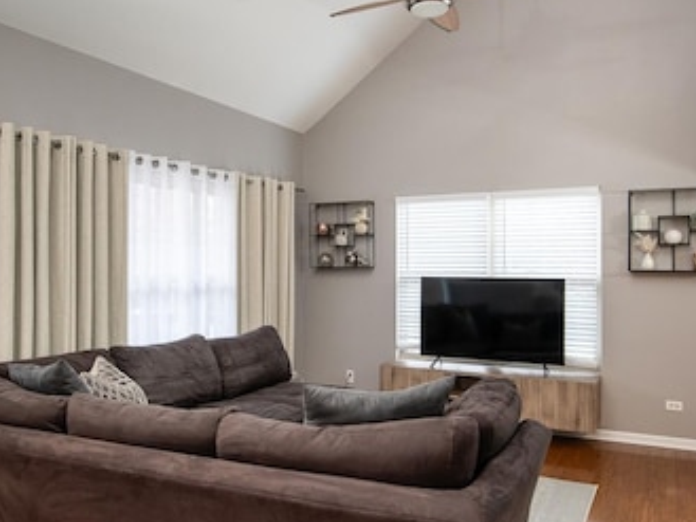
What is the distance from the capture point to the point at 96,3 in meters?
4.20

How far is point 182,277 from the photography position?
17.6 feet

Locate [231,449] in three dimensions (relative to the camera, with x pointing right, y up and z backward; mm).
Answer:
(-428, -694, -2318)

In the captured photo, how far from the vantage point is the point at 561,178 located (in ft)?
18.4

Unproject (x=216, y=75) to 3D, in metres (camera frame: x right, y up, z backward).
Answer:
(-1.14, 1.62, -5.45)

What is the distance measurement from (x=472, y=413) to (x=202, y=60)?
158 inches

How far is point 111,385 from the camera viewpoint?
11.5 ft

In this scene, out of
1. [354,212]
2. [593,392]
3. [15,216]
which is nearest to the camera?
[15,216]

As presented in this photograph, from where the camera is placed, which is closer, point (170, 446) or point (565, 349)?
point (170, 446)

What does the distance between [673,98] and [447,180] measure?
6.81 ft

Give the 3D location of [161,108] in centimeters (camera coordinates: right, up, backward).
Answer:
(-154, 126, -520)

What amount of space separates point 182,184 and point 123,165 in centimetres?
68

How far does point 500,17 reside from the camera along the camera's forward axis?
19.3 feet

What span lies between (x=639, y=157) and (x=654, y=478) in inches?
103

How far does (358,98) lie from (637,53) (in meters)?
2.70

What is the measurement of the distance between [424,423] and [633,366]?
3.93 meters

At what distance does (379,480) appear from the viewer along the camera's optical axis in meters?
2.08

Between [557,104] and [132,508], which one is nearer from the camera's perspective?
[132,508]

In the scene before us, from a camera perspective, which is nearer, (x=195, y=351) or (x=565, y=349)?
(x=195, y=351)

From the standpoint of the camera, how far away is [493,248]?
5.94 meters

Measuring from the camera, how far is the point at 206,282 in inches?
221

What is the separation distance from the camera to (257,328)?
5842 mm

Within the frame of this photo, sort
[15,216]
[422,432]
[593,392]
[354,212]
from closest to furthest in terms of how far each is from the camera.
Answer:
[422,432] → [15,216] → [593,392] → [354,212]
